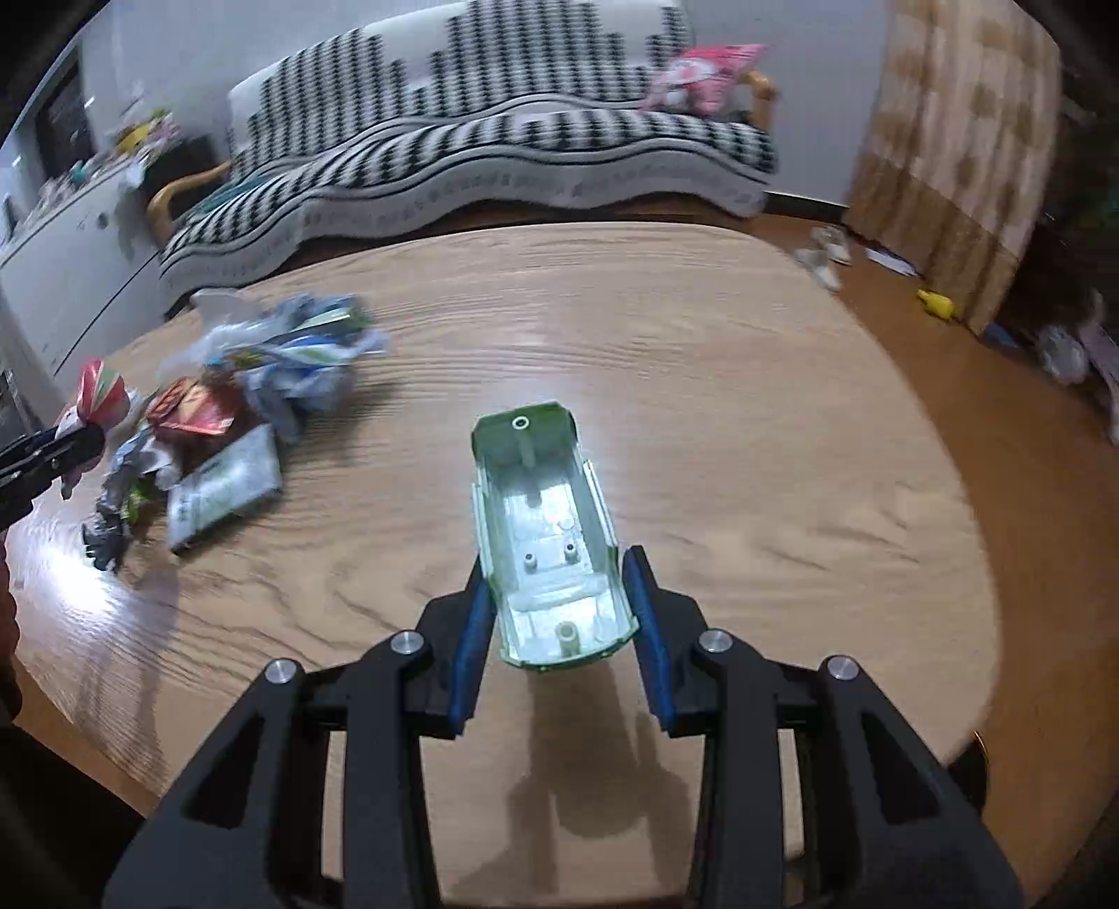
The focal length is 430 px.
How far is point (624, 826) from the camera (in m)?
0.12
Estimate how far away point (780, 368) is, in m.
0.27
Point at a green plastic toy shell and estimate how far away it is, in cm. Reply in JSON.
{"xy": [543, 539], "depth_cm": 11.8}
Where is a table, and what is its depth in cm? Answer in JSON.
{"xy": [700, 392], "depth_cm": 25.5}
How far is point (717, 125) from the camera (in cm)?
71.1
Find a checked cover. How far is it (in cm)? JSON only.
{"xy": [490, 140], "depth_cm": 70.3}
